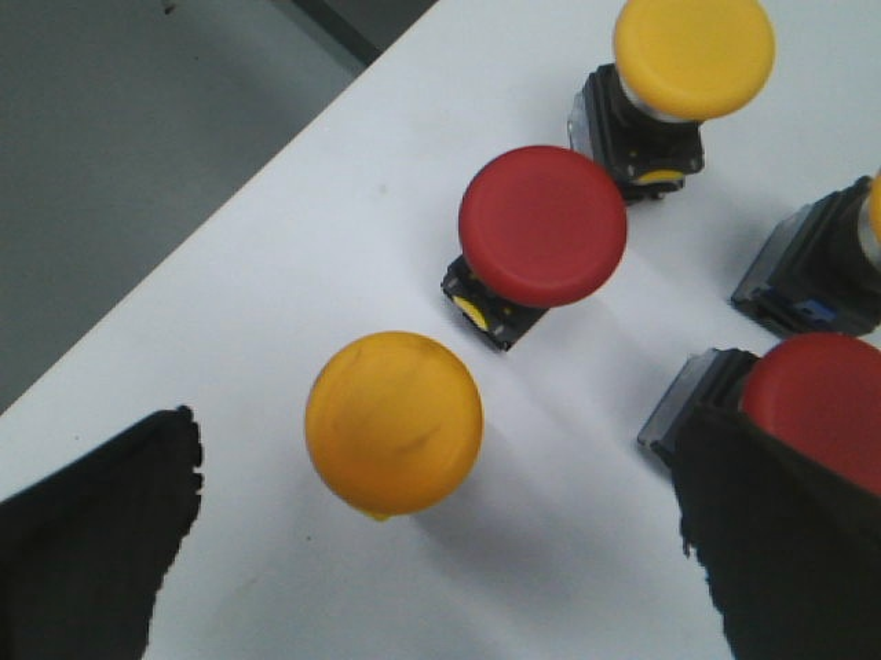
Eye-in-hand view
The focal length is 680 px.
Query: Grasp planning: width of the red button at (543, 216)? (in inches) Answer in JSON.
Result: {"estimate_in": 1.5}
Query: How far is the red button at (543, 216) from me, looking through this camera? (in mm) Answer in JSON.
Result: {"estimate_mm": 152}
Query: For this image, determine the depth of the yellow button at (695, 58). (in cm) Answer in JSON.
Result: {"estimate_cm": 16.0}
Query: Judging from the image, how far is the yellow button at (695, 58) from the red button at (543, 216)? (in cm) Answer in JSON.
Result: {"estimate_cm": 5.3}
